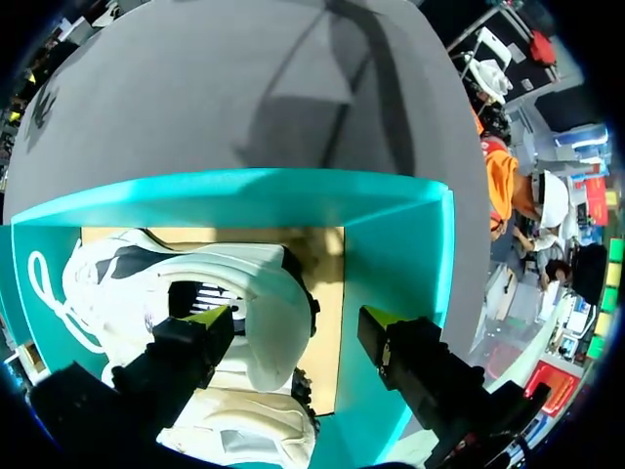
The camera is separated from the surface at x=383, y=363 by 0.071 metres.
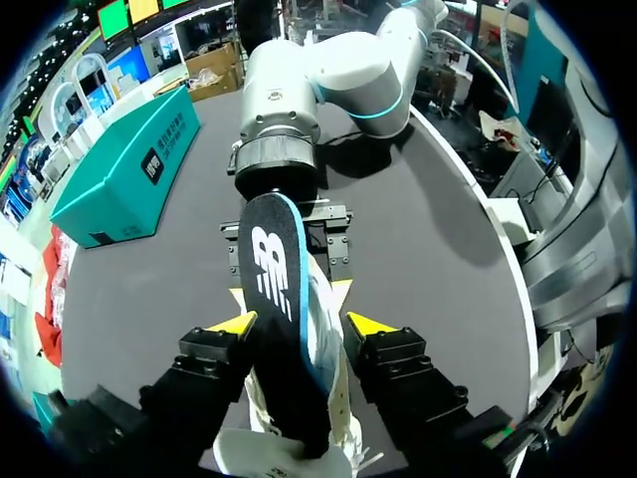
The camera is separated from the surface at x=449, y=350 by 0.195 metres.
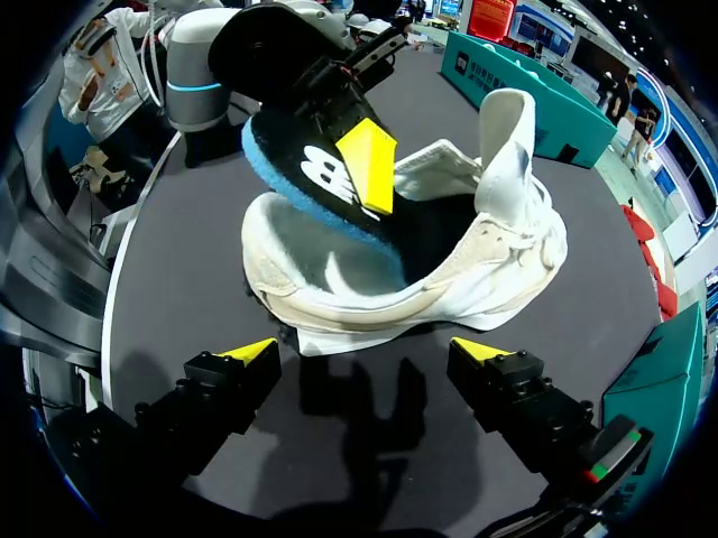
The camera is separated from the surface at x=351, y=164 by 0.095 metres.
